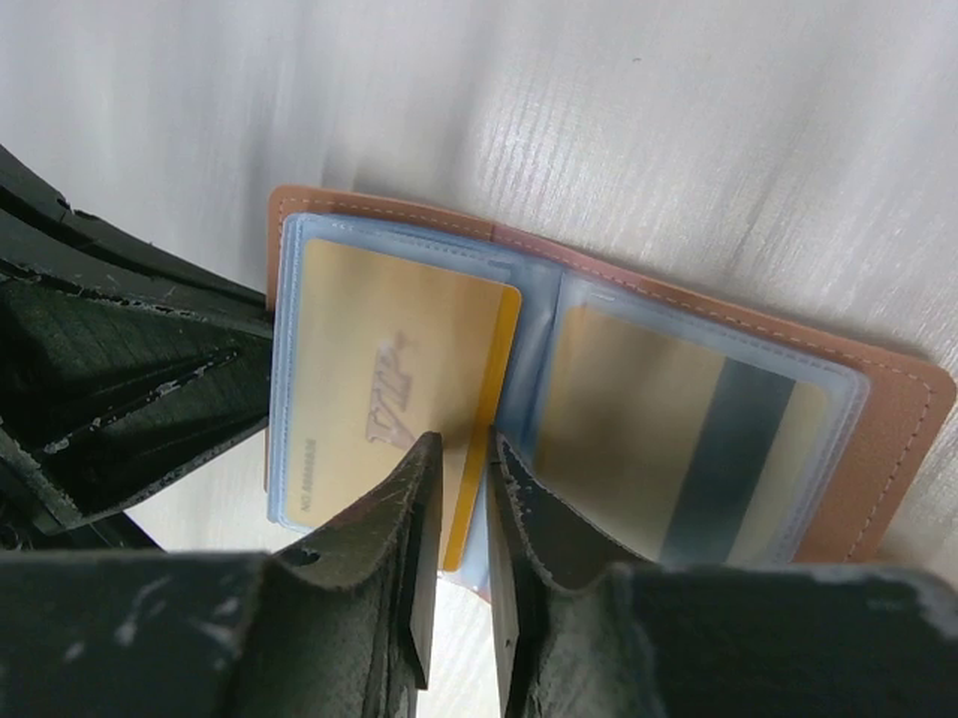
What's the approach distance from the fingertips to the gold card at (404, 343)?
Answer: The gold card at (404, 343): 0.7 in.
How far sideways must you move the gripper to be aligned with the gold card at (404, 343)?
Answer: It comes to 0.6 in to the left.
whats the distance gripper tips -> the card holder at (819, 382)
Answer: I estimate 3.2 in.
